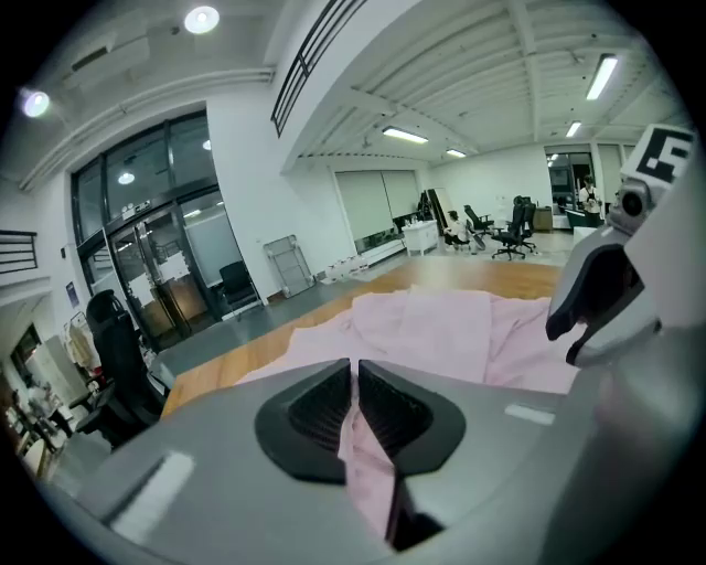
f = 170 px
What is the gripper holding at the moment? It is pinching a piece of pale pink fabric between its black fingers.
Could you estimate how far the wooden worktop at 215,374 is from the camera? Around 0.30 metres
Now find how far the pink shirt at 440,331 is from the wooden worktop at 215,374. Around 0.50 metres
Point 202,280 is how far from the camera? Around 2.56 metres
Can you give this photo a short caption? A robot gripper works with pink fabric on a wooden table in a bright, white-walled room.
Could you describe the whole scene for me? A fisheye view looks past a gripper to a wooden table with pale pink fabric spread on it, with another gripper-like device at the right. Behind it is a large white room with black office chairs, glass doors and ceiling lights. A few people can be seen in the background.
What's the range from the camera to the pink shirt at 440,331? Around 0.27 metres
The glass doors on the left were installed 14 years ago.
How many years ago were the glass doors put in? They were installed 14 years ago.
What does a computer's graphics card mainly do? It processes and renders the images shown on a display.
